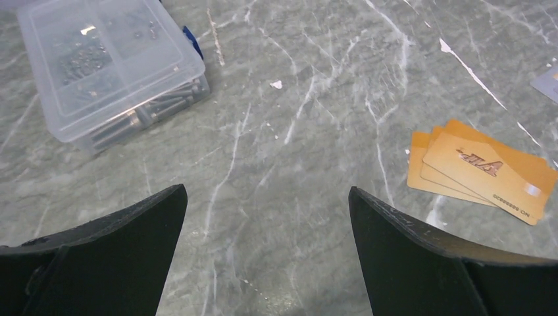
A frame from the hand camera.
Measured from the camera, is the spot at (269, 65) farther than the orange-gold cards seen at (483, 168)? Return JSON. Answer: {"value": true}
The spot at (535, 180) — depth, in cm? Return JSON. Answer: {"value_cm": 21.4}
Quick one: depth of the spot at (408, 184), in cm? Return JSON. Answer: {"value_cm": 22.2}
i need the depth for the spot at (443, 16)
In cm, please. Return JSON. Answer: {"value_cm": 31.3}
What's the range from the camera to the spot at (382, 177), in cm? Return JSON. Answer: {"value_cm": 22.7}
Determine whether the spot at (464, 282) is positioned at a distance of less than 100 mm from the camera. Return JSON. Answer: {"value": true}
